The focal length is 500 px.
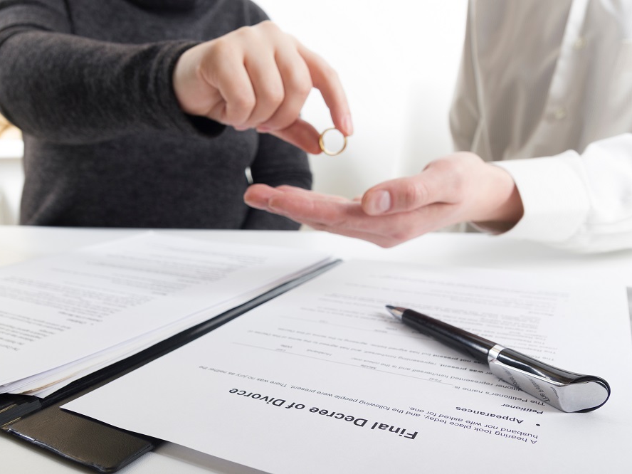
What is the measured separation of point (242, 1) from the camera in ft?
3.56

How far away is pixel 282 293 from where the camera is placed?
423mm

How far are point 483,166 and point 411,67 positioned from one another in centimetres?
103

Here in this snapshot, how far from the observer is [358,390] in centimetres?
26

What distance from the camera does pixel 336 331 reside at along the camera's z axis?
1.10 ft

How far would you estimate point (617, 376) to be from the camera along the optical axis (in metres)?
0.27

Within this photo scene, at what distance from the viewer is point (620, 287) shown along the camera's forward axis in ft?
1.34

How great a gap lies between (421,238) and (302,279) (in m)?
0.26

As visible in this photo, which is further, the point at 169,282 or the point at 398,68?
the point at 398,68

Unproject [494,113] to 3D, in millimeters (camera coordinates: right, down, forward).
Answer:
(359, -249, 1006)

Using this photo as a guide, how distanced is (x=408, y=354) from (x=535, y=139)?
0.75 metres

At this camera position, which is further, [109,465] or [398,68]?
[398,68]

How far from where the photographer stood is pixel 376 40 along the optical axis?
1.43 m

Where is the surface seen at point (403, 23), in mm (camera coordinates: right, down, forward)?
(250, -609, 1424)

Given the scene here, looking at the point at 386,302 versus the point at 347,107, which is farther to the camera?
the point at 347,107

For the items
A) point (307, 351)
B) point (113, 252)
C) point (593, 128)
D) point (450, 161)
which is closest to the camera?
point (307, 351)

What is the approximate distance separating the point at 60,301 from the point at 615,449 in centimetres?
37

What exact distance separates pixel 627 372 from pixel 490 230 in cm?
32

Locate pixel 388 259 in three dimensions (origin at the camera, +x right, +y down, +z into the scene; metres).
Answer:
(0.08, 0.03, 0.57)

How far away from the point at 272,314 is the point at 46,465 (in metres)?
0.18

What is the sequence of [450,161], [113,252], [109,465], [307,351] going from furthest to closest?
1. [113,252]
2. [450,161]
3. [307,351]
4. [109,465]

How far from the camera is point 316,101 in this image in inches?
57.7

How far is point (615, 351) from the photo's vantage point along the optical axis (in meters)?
0.30
